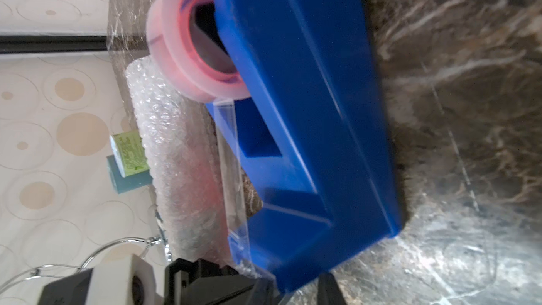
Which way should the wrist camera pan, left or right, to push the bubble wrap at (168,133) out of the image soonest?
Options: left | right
right

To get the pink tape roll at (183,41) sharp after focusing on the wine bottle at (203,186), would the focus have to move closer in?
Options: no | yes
yes

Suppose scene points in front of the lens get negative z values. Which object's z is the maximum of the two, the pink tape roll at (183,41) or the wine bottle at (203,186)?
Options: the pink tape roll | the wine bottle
the pink tape roll

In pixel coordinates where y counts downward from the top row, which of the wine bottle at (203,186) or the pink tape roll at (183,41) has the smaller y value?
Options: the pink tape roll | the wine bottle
the pink tape roll

